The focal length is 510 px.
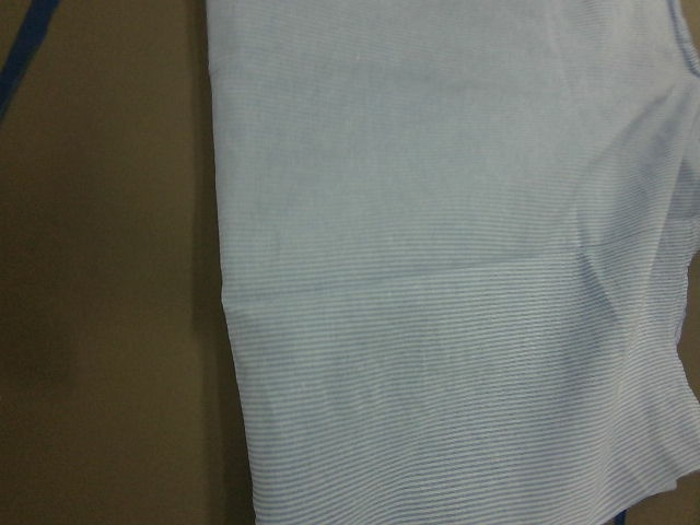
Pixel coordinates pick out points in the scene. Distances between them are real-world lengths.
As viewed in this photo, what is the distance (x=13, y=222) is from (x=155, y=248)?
0.182 ft

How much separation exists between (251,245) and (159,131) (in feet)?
0.22

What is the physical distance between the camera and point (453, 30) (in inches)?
11.70

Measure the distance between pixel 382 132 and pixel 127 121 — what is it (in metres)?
0.12

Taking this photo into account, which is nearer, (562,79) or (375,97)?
(375,97)

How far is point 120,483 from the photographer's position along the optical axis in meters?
0.22

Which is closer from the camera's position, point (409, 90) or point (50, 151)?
point (50, 151)

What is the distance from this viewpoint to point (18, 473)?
202 millimetres

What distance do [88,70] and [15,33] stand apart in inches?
1.21

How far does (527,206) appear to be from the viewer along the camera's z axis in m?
0.29

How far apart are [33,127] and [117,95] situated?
3.7 cm

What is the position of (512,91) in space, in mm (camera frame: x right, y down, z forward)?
(97, -105, 306)

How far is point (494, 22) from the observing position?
31.2cm

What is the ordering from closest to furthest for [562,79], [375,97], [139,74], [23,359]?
[23,359]
[139,74]
[375,97]
[562,79]

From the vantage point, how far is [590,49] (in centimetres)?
34.3

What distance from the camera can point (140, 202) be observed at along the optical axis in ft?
0.75

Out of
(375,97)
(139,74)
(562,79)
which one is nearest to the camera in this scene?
(139,74)

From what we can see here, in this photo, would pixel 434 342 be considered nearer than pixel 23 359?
No

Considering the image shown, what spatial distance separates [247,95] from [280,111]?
0.66 inches

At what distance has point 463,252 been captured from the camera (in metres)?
0.27

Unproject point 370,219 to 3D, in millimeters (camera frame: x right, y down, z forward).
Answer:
(10, -23, 252)

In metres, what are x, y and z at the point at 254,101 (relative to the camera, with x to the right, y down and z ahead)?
(-0.046, -0.079, 0.244)

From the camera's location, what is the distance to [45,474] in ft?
0.67
